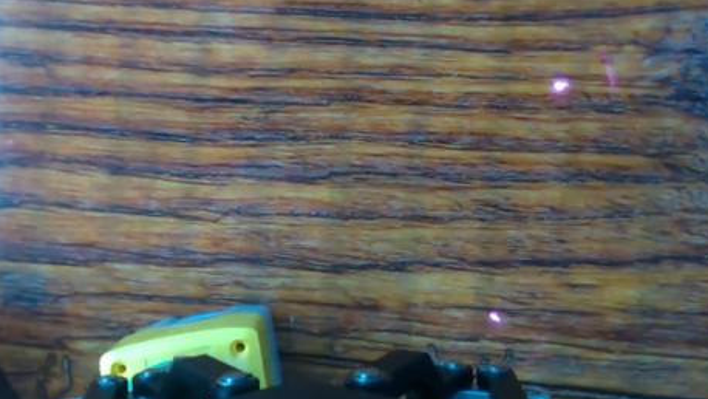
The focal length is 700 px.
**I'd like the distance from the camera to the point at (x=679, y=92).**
0.371 m

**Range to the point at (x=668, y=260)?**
0.371 m

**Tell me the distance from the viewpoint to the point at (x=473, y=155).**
0.370 m

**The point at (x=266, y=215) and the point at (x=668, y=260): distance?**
0.208 m

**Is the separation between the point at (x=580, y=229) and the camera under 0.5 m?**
yes

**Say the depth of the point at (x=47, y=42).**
0.366 m

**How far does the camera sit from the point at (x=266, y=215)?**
0.368 m

